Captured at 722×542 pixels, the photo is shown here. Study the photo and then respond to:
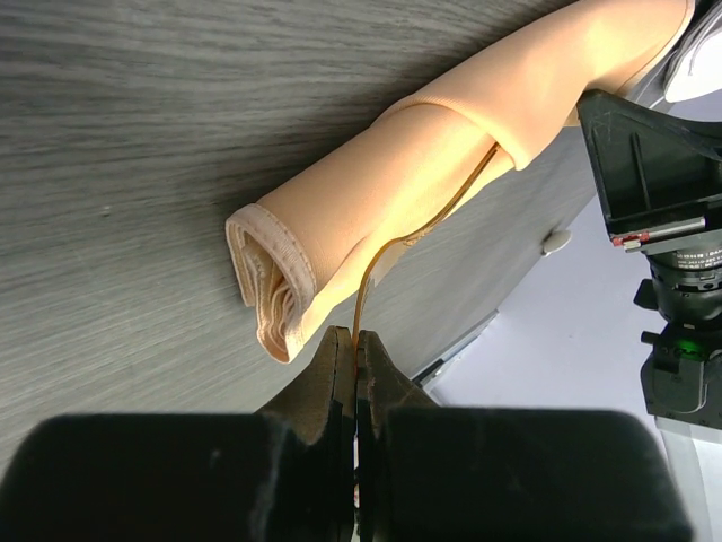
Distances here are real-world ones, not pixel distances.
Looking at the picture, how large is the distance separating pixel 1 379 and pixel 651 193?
1.053 ft

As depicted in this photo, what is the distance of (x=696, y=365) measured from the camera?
1.045ft

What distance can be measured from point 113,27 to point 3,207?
3.9cm

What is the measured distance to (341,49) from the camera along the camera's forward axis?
0.113 m

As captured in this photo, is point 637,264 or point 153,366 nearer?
point 153,366

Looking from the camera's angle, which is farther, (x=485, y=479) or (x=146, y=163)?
(x=146, y=163)

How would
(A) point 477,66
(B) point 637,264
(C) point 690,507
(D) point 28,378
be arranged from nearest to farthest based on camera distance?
1. (D) point 28,378
2. (A) point 477,66
3. (C) point 690,507
4. (B) point 637,264

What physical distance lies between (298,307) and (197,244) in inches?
1.36

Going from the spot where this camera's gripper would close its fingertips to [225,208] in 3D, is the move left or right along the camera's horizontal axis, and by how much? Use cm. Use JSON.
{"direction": "left", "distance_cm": 3.5}

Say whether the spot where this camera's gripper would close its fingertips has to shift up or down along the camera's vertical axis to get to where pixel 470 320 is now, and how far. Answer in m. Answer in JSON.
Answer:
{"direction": "down", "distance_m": 0.055}

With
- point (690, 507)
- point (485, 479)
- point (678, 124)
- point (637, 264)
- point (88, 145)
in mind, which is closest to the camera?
point (485, 479)

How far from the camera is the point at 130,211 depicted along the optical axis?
0.103 metres

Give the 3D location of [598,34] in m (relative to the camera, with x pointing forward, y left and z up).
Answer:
(0.184, -0.099, 0.100)

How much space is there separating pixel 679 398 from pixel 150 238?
389 millimetres

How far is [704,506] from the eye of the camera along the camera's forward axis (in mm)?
378

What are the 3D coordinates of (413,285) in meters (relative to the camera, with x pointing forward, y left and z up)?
(0.320, -0.037, -0.008)

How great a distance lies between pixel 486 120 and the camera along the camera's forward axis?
152 mm

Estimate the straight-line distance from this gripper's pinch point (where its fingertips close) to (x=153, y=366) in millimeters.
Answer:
73

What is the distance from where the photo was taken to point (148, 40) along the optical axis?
3.12 inches

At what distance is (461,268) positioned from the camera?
390 millimetres

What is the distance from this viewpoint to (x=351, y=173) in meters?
0.131

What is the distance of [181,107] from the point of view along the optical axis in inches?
3.68

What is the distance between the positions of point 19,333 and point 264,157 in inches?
2.93

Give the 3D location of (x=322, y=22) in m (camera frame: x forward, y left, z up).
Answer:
(0.103, 0.009, 0.059)

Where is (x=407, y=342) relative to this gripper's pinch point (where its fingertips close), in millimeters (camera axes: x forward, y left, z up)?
(308, -50, -53)

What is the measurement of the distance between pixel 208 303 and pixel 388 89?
0.093 m

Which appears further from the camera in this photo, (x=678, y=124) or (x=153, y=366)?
(x=678, y=124)
